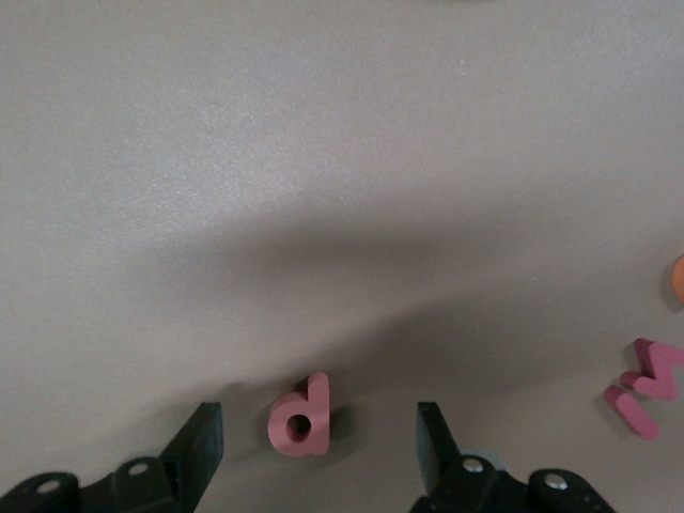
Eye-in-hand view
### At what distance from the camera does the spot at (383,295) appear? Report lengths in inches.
6.8

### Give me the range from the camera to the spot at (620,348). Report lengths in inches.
7.4

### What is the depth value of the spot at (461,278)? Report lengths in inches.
6.9

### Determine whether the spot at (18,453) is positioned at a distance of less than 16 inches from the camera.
Yes

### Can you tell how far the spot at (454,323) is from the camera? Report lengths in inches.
7.0

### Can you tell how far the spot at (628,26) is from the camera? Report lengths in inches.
6.7

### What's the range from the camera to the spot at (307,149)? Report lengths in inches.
6.4

